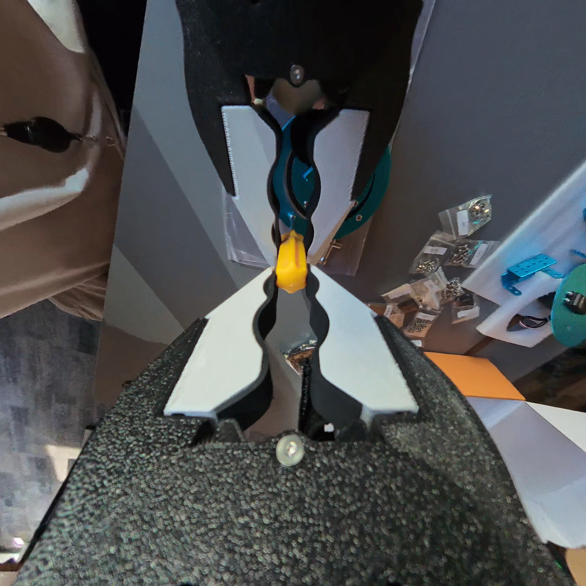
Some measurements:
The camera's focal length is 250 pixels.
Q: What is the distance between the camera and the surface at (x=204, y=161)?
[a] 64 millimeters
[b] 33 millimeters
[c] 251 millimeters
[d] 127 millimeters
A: c
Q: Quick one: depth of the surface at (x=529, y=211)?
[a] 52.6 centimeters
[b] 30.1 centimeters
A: b
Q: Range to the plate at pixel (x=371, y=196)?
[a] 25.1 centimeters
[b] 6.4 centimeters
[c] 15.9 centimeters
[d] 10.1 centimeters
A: a
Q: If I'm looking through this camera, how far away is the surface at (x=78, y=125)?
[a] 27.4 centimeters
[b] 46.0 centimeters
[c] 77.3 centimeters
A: a
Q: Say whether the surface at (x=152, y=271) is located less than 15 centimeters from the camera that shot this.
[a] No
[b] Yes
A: a
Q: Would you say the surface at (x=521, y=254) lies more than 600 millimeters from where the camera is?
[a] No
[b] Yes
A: a
